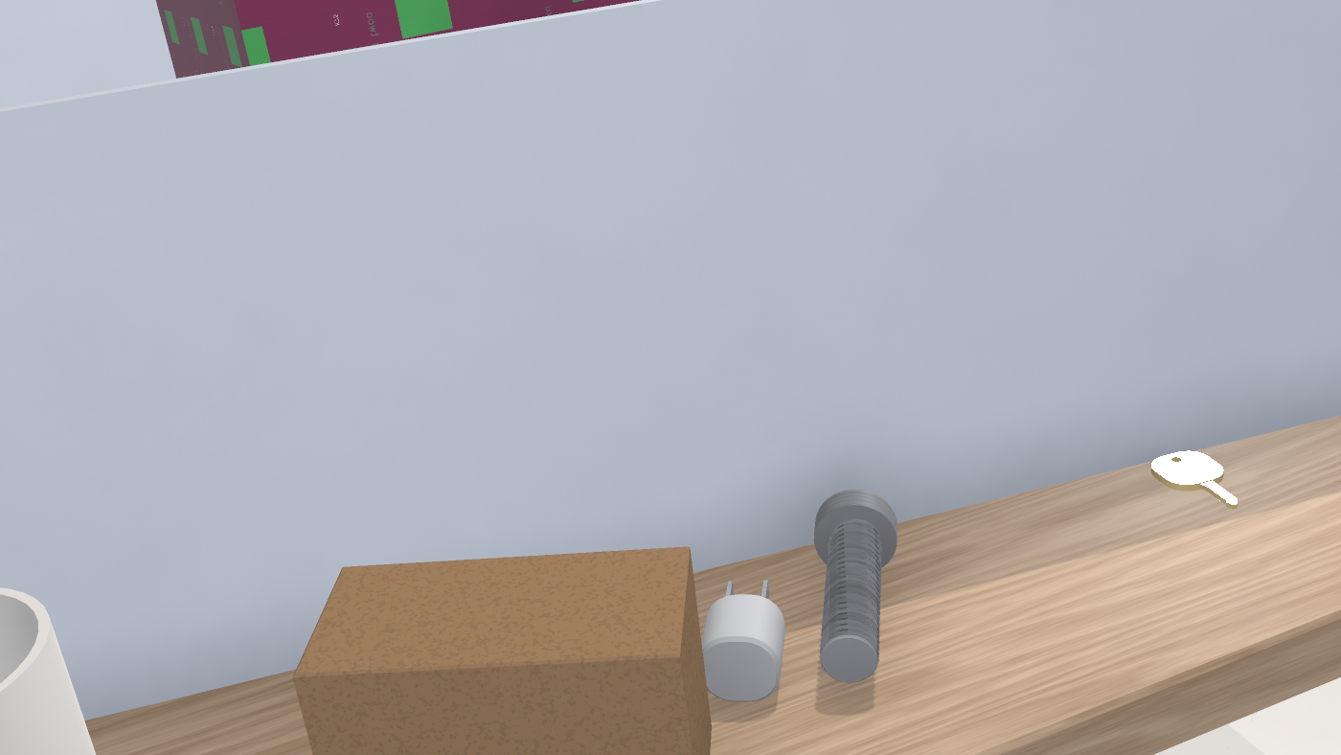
Pixel 105,231 appears at a camera distance of nineteen inches.
distance from the bolt at pixel 852,580 to the box at pixel 510,658 is roughly six inches
The distance of the plug at pixel 743,646 from the key at pixel 1193,474 is about nine inches.
The key at pixel 1193,474 is at a depth of twenty-five inches.
The z-distance from the camera to the box at pixel 510,658 is seventeen inches.
